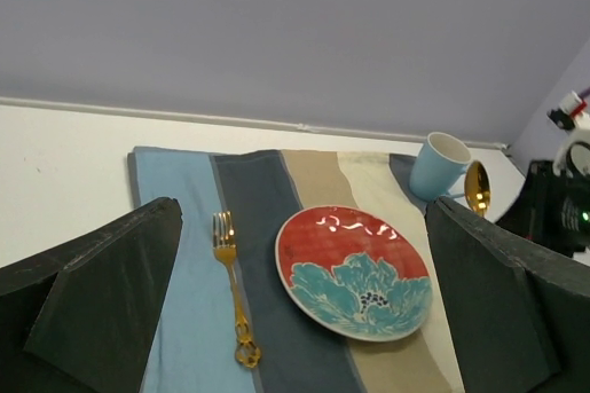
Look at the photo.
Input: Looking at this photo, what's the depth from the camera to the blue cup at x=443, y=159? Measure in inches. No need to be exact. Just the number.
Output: 29
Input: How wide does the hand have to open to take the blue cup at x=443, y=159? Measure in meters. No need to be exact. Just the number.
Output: 0.07
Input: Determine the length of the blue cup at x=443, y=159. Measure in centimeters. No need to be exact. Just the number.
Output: 12
